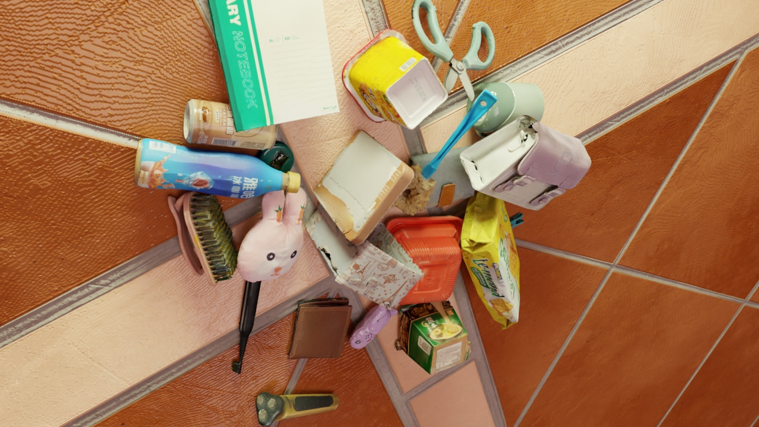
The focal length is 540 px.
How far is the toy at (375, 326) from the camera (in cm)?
103.8
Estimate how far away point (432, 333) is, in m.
1.02
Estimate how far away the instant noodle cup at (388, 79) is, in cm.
78.4
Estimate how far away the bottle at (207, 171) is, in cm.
75.2
